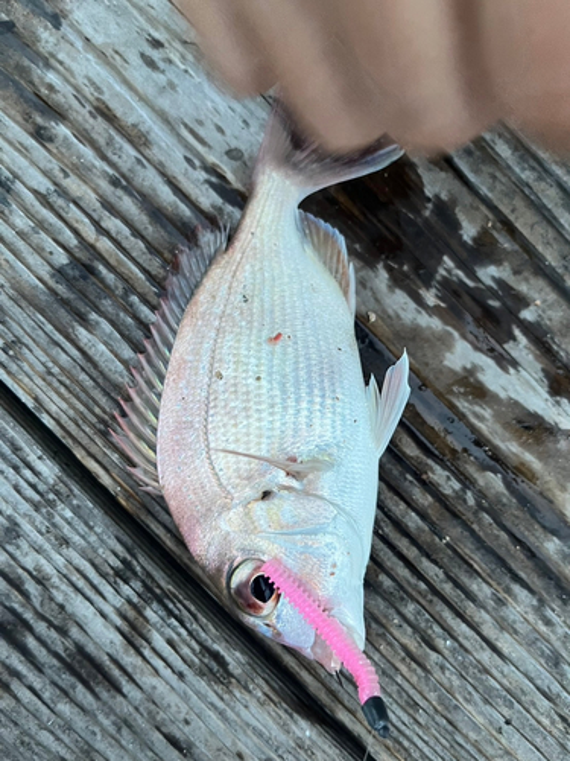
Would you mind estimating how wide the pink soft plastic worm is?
0.6 centimetres

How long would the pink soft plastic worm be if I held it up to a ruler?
5.6 centimetres

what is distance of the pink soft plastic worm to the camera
17.1 centimetres

